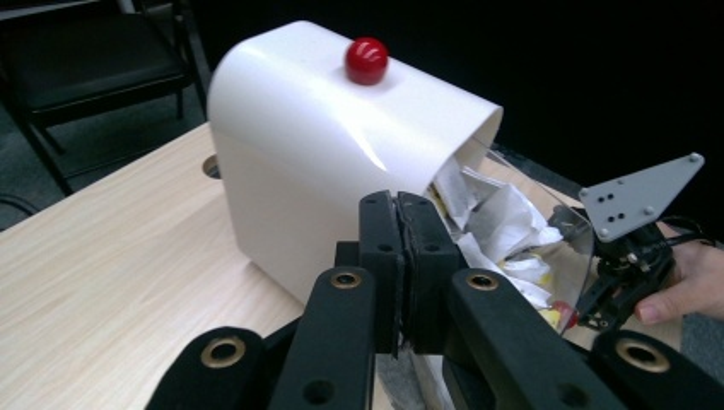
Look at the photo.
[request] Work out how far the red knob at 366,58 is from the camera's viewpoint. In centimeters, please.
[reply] Around 20.4 cm
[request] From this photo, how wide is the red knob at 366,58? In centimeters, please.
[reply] Around 2.3 cm
